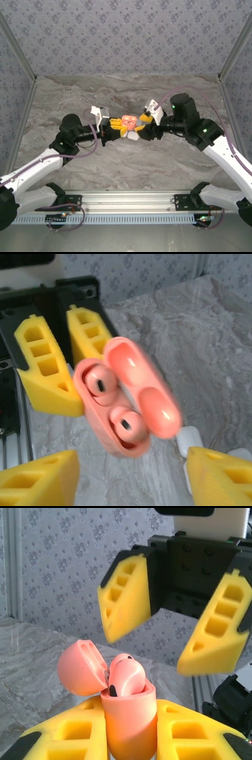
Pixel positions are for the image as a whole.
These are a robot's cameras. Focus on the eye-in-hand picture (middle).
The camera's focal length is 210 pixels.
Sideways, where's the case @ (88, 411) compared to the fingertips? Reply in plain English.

The sideways correction needed to align the end effector with the case @ (88, 411) is 0.024 meters to the left.

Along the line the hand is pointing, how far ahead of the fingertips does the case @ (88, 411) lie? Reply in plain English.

In the gripper's forward direction, the gap from the tips to the case @ (88, 411) measures 0.026 meters.

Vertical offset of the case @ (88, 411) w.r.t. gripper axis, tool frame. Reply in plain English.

Relative to where the jaws point in the wrist view, the case @ (88, 411) is 0.008 meters up.

